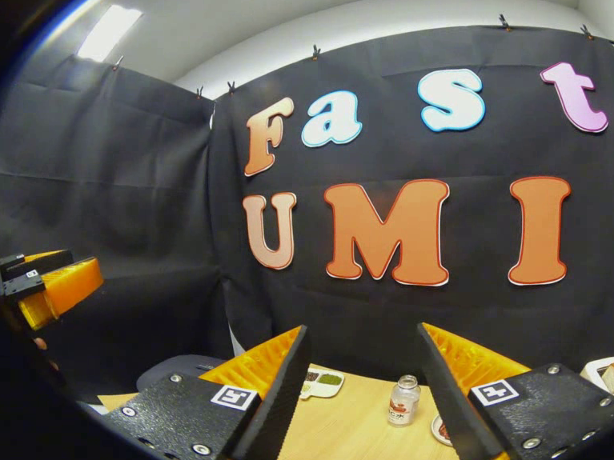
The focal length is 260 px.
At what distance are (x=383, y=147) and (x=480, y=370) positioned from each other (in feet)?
2.334

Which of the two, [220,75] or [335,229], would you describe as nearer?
[335,229]

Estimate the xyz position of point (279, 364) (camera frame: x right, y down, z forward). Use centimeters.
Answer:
(-1.7, 7.5, 11.2)

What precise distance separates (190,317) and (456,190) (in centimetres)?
115.6

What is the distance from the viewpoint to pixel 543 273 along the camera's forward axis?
16.67 inches

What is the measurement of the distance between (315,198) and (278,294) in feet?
1.462

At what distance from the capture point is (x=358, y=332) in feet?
2.444

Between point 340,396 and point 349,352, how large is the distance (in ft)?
0.669

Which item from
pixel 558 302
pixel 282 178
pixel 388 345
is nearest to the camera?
pixel 558 302

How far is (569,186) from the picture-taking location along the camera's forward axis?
0.372 metres

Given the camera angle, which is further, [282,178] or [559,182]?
[282,178]

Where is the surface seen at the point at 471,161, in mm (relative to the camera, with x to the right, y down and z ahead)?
(413, -198, 535)

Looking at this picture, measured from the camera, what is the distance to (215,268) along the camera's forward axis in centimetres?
119.2

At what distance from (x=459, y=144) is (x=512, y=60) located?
0.418 meters

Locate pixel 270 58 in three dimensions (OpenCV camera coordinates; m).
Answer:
(-0.279, -1.117, 1.176)

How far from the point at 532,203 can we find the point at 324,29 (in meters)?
1.401

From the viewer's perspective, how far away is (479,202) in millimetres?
528

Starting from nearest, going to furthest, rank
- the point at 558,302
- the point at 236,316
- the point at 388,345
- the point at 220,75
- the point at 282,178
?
the point at 558,302
the point at 388,345
the point at 282,178
the point at 236,316
the point at 220,75

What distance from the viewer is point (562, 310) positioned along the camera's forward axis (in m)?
0.378

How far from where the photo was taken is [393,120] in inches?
26.13

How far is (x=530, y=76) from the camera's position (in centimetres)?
39.3

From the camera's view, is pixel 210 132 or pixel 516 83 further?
pixel 210 132

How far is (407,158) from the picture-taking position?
63.9cm
